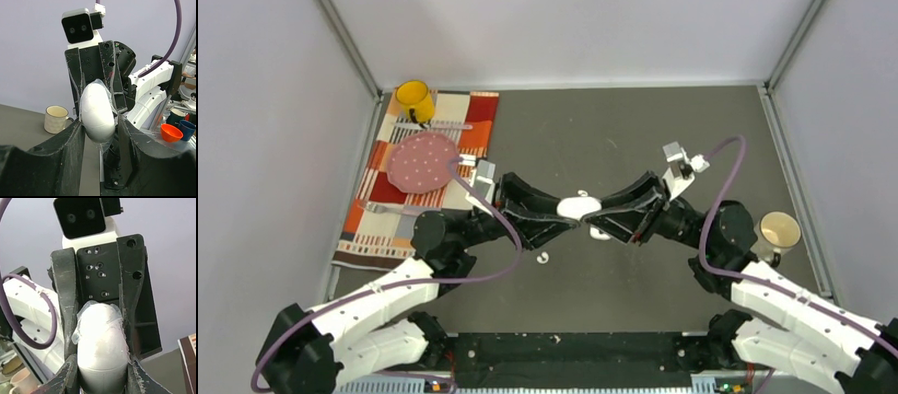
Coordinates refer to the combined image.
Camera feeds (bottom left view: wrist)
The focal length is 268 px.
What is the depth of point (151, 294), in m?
0.220
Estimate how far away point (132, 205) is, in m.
0.676
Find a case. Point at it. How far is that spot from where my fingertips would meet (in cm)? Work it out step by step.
Where the fingertips would meet: at (105, 361), depth: about 14.9 cm
Case: at (102, 346), depth: about 12.1 cm
Ahead = object depth - fingertip depth = 12.1 - 14.9 = -2.8 cm
Right of the fingertips: about -0.1 cm
Down from the fingertips: about -1.0 cm
Distance = sqrt(ahead^2 + right^2 + down^2) = sqrt((-2.8)^2 + (-0.1)^2 + (-1.0)^2) = 3.0 cm
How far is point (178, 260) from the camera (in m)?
0.729
